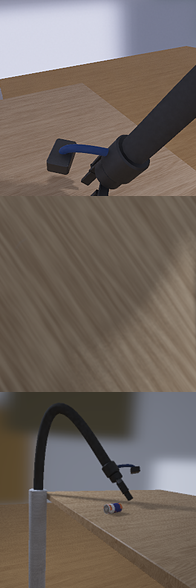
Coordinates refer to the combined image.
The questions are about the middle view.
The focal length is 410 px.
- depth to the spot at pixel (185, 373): 14.6 centimetres
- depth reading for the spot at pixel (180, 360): 14.6 centimetres
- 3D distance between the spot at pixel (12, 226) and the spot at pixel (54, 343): 4.3 centimetres
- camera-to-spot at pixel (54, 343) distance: 13.6 centimetres
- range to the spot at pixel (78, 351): 13.8 centimetres
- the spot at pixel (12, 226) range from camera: 14.0 centimetres
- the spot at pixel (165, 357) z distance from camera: 14.5 centimetres
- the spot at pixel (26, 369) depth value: 13.2 centimetres
